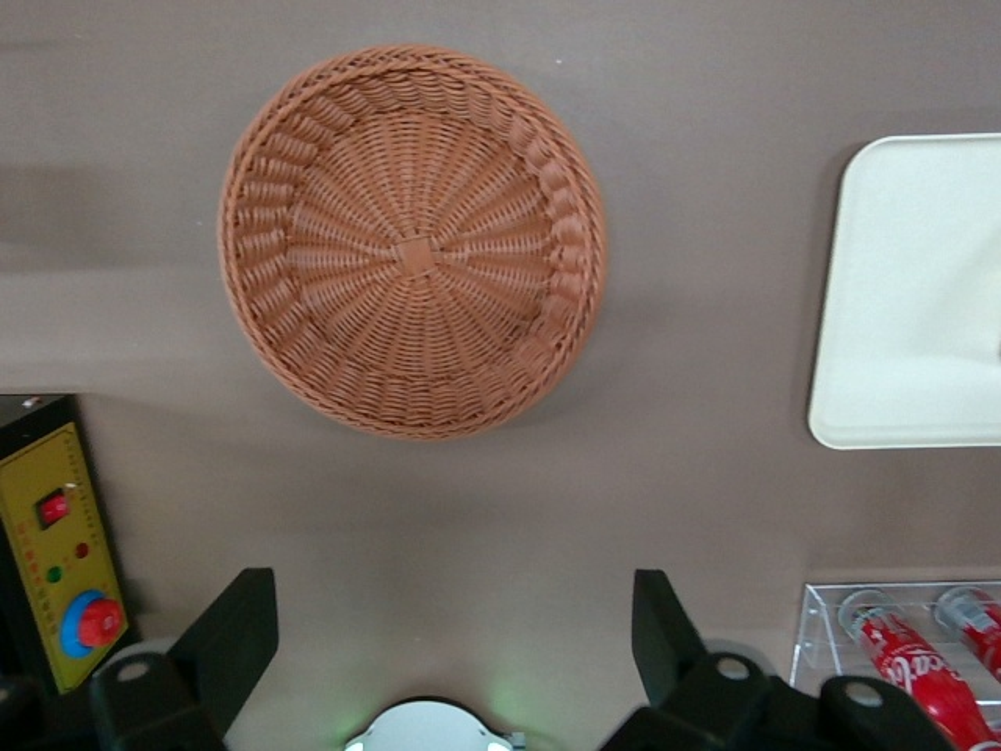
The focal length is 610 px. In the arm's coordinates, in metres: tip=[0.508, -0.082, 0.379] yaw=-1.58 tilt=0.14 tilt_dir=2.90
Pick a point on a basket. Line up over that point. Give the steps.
Basket: pixel (412, 222)
Spot straight below the gripper: (501, 317)
Offset right in the image ≈ -0.071 m
Offset up in the image ≈ 0.078 m
Image right, in the arm's axes = (cos(yaw), sin(yaw)) = (cos(-1.58), sin(-1.58)) = (-0.009, -1.000)
Image up, in the arm's axes = (-sin(yaw), cos(yaw)) = (1.000, -0.009)
Move = offset right · image right + offset up · image up = -0.071 · (-0.009, -1.000) + 0.078 · (1.000, -0.009) = (0.079, 0.070) m
New position = tip + move = (0.508, -0.082) + (0.079, 0.070) = (0.587, -0.012) m
Distance to move = √(0.079² + 0.070²) = 0.106 m
Lined up already (within 0.02 m)? 0.106 ≥ 0.02, so no
